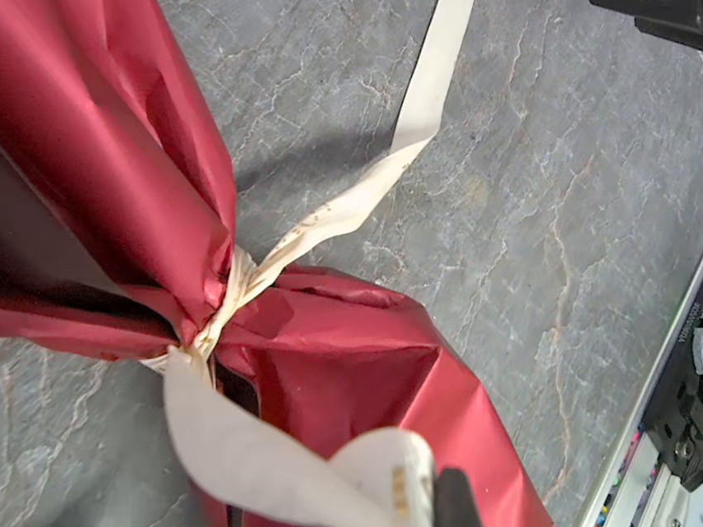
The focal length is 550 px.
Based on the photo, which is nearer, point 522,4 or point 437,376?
point 437,376

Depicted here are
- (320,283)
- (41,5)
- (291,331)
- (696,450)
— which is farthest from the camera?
(696,450)

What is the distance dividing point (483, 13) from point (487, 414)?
0.252 m

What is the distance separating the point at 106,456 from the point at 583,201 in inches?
12.76

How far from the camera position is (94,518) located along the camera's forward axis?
0.772 ft

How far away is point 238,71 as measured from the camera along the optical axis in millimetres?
275

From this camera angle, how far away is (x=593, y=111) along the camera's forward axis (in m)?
0.408

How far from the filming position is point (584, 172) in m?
0.395

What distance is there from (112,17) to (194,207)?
0.070 metres

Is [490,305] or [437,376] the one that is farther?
[490,305]

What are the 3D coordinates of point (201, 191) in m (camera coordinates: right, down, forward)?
(-0.055, -0.027, 0.216)

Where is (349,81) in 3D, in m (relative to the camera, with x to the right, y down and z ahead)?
(0.000, -0.096, 0.304)

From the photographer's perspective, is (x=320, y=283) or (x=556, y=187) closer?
(x=320, y=283)

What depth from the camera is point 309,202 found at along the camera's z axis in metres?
0.287

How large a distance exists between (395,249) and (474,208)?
65mm

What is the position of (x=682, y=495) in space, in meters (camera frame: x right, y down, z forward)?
(0.249, 0.160, 0.410)

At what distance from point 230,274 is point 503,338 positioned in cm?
18.9

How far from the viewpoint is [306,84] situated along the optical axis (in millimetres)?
291

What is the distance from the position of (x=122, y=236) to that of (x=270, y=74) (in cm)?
13.6

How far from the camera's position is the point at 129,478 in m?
0.242

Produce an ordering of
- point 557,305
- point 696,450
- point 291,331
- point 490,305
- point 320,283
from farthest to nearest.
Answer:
point 696,450
point 557,305
point 490,305
point 320,283
point 291,331

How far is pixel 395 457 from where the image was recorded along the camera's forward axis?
9.5cm

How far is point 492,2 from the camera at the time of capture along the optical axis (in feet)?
1.198
